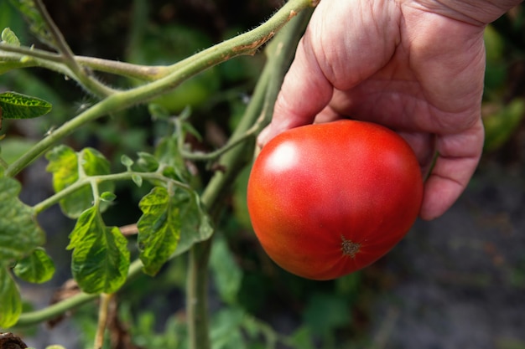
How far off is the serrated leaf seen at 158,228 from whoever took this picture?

approx. 0.442 m

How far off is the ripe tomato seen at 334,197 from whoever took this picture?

approx. 0.427 m

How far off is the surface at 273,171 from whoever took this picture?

approx. 0.443 m

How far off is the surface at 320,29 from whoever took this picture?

approx. 0.451 m

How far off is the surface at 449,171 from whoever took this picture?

approx. 0.519 m

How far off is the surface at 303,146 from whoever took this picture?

approx. 0.441 m

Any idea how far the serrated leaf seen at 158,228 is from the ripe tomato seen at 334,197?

approx. 0.096 m

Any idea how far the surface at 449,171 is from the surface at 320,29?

approx. 0.135 m

